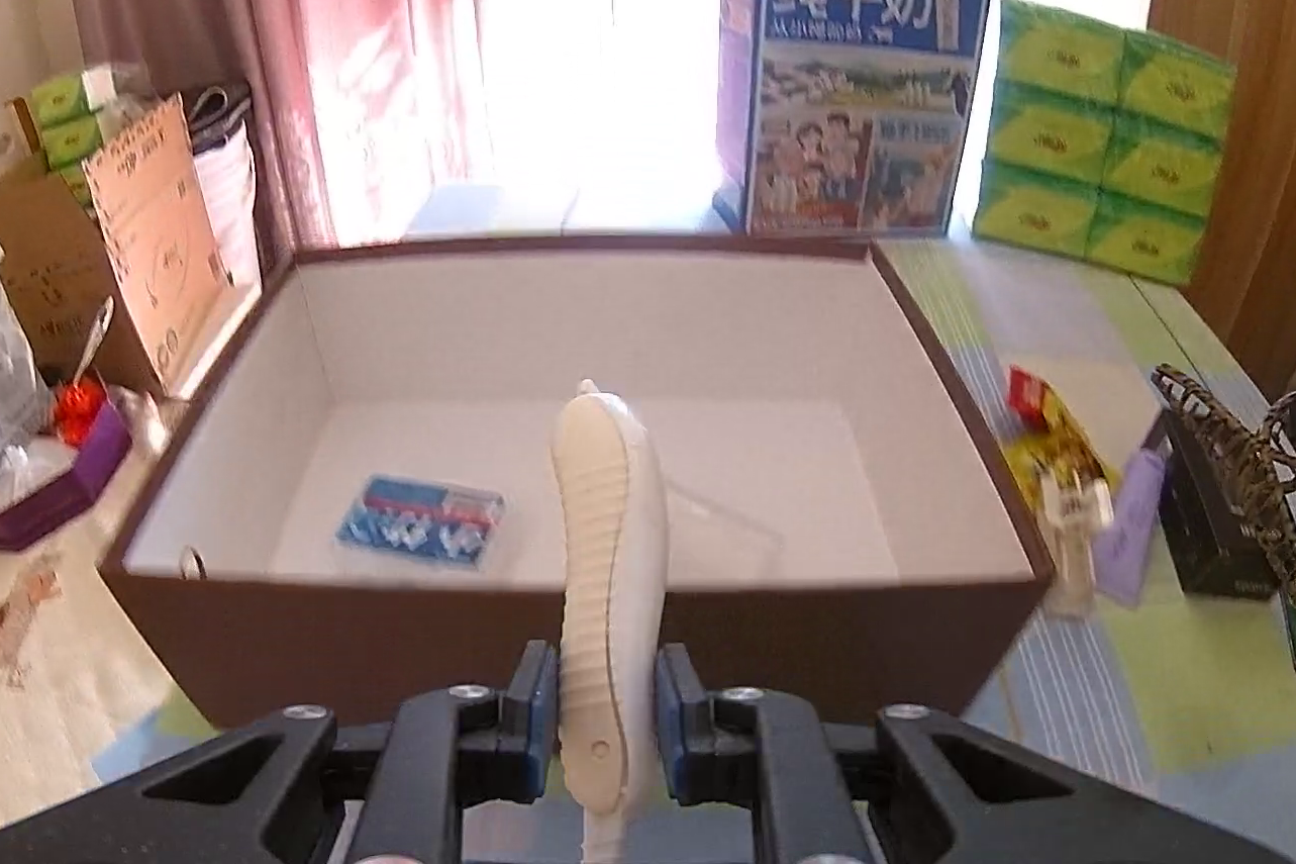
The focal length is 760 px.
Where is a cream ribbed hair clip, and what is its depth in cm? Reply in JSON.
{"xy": [611, 571], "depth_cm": 15.3}
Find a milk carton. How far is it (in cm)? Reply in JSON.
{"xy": [859, 106], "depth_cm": 57.1}
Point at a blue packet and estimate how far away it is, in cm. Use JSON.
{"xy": [424, 525], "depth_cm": 36.0}
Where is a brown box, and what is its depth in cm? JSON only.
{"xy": [811, 650], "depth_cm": 24.5}
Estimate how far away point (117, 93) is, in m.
1.005
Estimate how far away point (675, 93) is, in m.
1.614
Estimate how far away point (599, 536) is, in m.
0.159
